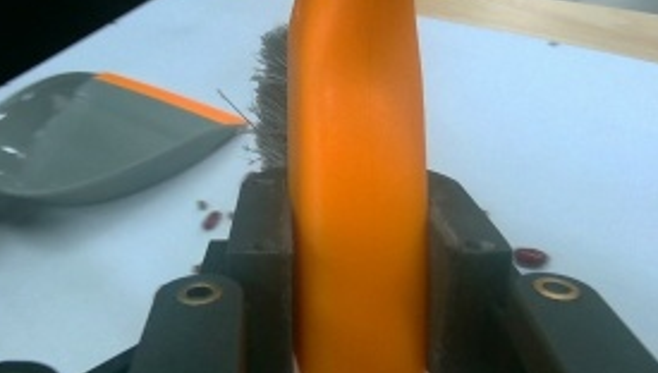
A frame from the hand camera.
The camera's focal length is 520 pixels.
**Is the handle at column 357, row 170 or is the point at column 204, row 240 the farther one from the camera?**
My answer is the point at column 204, row 240.

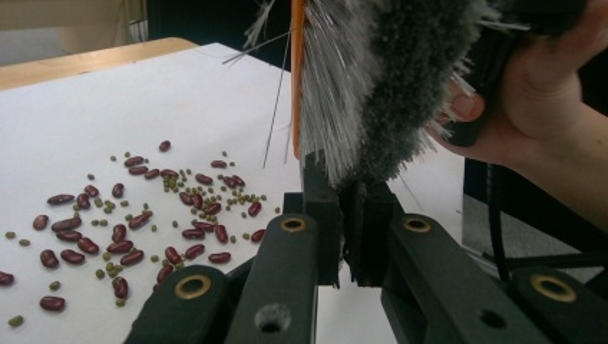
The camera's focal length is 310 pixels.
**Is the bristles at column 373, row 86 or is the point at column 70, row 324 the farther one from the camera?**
My answer is the point at column 70, row 324.

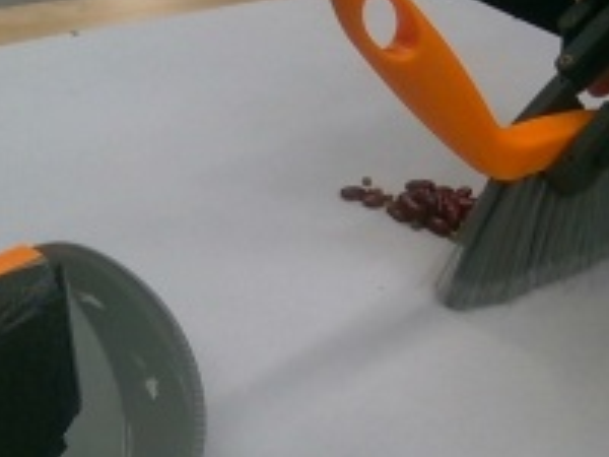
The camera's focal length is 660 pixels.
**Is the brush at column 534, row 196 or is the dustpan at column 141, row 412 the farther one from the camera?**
My answer is the brush.

